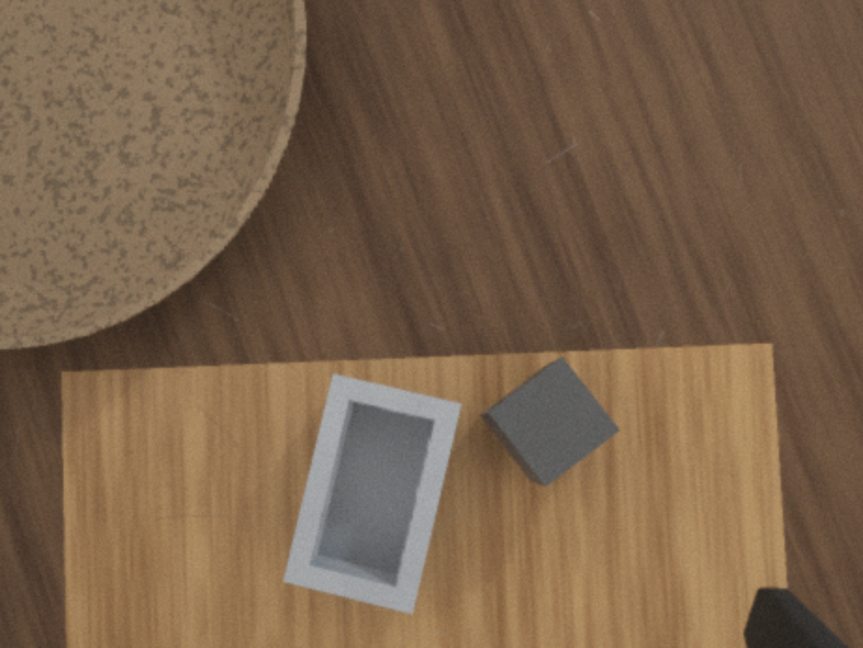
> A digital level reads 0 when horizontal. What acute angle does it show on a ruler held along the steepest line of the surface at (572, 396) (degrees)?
about 0°
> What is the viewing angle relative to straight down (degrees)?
about 9°
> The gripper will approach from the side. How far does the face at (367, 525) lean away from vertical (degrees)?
about 90°
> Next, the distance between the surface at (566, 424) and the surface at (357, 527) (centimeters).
about 9.2 cm
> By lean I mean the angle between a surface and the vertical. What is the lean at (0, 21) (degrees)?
about 90°
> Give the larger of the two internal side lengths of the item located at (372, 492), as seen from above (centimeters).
about 6.3 cm
